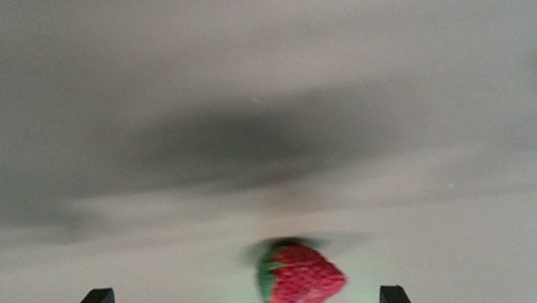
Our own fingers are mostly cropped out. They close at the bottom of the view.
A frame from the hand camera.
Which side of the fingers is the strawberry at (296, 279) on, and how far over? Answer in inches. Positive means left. -0.8
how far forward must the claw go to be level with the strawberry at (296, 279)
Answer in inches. 1.2
